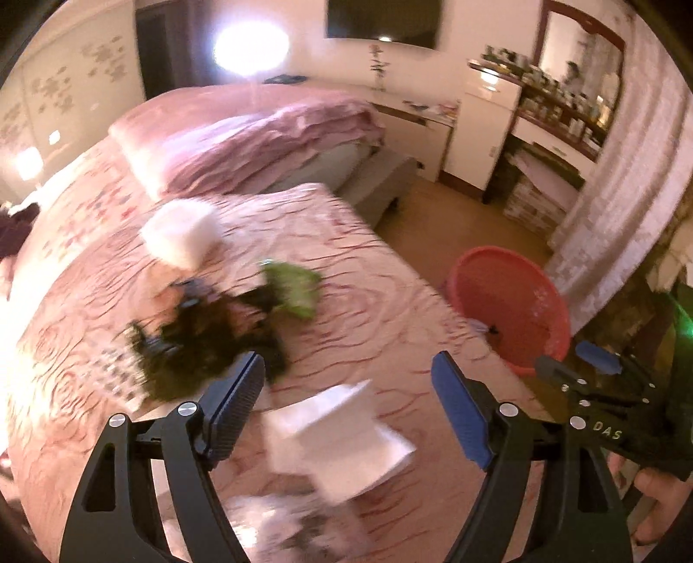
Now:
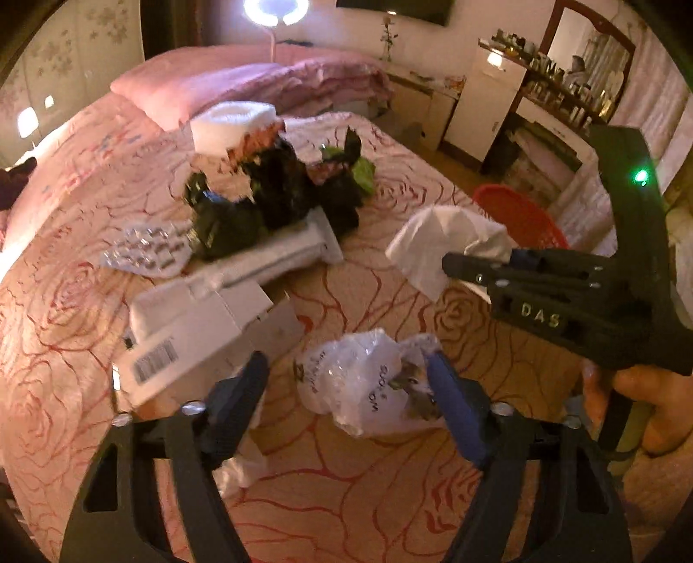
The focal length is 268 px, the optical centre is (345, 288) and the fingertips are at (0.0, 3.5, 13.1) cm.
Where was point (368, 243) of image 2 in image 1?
[298, 382]
